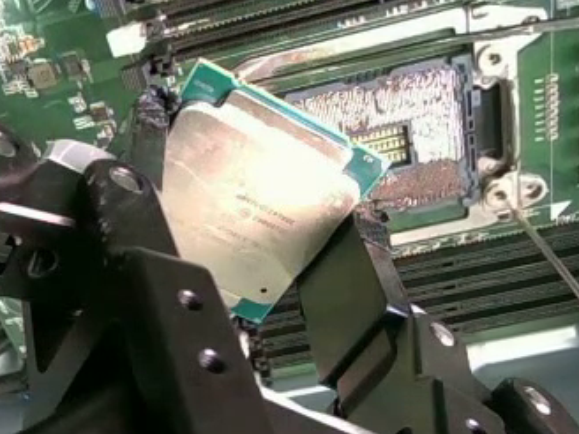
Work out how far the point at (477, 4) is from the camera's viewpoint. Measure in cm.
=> That's 20.0 cm.
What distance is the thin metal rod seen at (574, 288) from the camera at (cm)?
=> Somewhere near 25.4 cm.
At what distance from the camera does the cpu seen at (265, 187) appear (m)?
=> The depth is 0.143 m.
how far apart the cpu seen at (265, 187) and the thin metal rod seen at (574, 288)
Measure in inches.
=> The distance is about 6.1 in.
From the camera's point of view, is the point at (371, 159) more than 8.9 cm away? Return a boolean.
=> True
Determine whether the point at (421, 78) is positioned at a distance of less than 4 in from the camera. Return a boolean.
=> False
